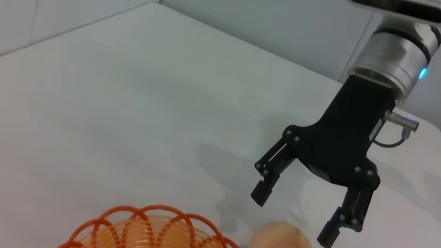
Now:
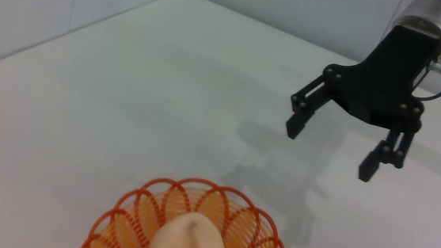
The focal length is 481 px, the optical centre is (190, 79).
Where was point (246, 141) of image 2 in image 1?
[215, 162]
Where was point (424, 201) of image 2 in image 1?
[394, 225]
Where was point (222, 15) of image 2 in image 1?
[192, 29]
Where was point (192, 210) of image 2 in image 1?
[156, 239]
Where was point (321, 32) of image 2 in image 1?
[291, 49]
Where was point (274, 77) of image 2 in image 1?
[244, 94]
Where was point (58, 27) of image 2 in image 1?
[19, 39]
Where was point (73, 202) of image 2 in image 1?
[25, 231]
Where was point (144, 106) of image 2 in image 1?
[108, 124]
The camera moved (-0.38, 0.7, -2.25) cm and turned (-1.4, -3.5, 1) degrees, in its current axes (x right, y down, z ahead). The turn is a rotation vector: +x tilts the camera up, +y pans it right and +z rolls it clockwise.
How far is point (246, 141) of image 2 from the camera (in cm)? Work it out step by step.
Match in image 1: (215, 162)
Lens distortion: small
Without the rotation = (215, 162) rotated by (1.4, 3.5, -1) degrees = (246, 150)
Parallax in y = 150 - 141 = 9 px, too small to triangulate
Estimated depth ≈ 58.8 cm
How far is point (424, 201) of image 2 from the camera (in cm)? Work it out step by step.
Match in image 1: (394, 225)
Lens distortion: small
Without the rotation = (394, 225) rotated by (1.4, 3.5, -1) degrees = (431, 212)
Parallax in y = 212 - 201 = 11 px
Pixels from centre = 212 - 79 = 133 px
Depth = (focal length · move down - pixels from centre · move ahead) / parallax = (481 · 0.7 - 133 · (-2.25)) / 11 = (336.7 - (-299.25)) / 11 = 635.95 / 11 = 57.8 cm
